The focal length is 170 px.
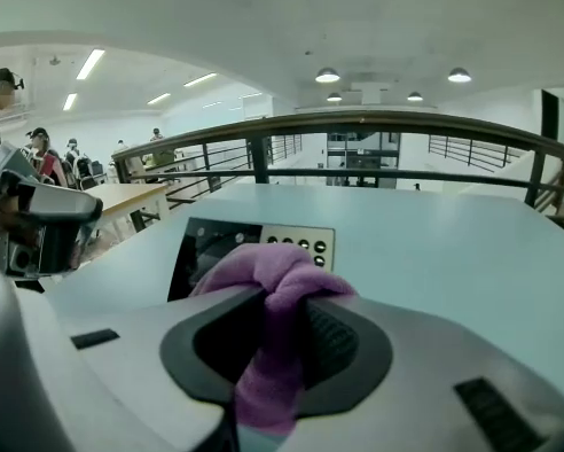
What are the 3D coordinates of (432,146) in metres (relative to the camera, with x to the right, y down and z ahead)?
(5.499, -2.654, 4.655)

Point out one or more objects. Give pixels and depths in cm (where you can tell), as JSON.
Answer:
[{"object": "railing", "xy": [369, 125], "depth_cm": 50.7}, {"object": "cloth", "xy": [274, 297]}]

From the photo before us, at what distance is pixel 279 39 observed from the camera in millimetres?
2380

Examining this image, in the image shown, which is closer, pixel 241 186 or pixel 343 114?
pixel 343 114

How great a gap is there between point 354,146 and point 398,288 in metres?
7.964

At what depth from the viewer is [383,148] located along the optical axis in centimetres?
639.7

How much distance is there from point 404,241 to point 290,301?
301 mm

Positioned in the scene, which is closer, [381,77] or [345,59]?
[345,59]

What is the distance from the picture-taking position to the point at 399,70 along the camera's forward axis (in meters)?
3.109

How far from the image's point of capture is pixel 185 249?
0.532ft

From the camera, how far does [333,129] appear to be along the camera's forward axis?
557 mm

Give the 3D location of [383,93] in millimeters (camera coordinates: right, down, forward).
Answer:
(3627, -4475, 4448)

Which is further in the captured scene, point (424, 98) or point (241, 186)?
point (424, 98)

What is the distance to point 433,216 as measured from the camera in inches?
14.07

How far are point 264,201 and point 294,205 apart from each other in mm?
100

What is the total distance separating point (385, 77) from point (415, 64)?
1070mm

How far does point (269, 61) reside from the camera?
2864mm

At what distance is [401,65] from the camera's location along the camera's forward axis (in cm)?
287.7
